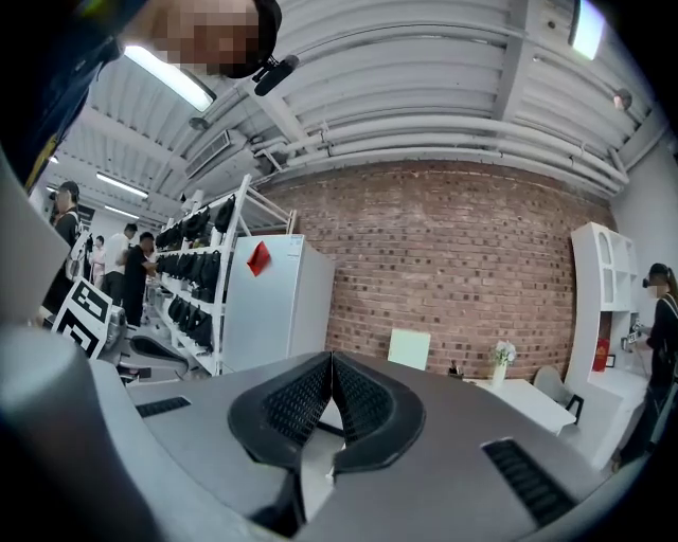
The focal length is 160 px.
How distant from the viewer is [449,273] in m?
0.997

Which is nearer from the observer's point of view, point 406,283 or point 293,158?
point 406,283

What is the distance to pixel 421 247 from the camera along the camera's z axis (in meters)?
1.098

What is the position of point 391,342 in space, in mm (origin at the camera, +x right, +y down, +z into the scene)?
(341, 473, 950)

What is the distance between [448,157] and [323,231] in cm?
132.5

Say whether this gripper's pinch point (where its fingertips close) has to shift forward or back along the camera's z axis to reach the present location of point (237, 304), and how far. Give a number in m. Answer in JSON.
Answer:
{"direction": "forward", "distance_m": 0.723}

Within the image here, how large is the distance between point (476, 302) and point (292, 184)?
2.050 metres

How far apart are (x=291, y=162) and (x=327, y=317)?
148.6 cm

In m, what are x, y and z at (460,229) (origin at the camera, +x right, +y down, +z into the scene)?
(0.908, -0.298, 1.007)

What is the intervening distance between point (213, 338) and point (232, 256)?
1.825ft

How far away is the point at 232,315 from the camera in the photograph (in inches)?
32.83

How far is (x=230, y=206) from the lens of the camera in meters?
0.910

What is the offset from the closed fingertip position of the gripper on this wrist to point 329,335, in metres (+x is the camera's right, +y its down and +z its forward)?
(-0.061, 0.483, 1.134)

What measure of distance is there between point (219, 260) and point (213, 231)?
1.167 ft

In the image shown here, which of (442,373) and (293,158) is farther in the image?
(293,158)

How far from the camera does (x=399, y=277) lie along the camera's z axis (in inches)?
44.23

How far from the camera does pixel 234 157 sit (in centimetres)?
136.5

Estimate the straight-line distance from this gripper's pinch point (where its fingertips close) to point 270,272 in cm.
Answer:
75.2

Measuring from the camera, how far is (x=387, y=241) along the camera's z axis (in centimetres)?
119.5

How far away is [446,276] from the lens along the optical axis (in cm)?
100.3

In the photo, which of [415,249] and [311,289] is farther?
[415,249]

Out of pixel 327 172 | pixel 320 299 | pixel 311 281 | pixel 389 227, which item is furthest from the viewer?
pixel 327 172

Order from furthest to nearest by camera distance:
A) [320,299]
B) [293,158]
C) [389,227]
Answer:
[293,158]
[389,227]
[320,299]

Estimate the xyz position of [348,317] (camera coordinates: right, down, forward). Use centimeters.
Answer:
(7.5, 37.4, 121.4)

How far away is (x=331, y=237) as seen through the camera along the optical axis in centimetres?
137.5

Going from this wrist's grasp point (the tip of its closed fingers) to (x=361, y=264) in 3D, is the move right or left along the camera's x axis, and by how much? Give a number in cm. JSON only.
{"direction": "right", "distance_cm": 19.0}

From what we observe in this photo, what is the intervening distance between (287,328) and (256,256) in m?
0.413
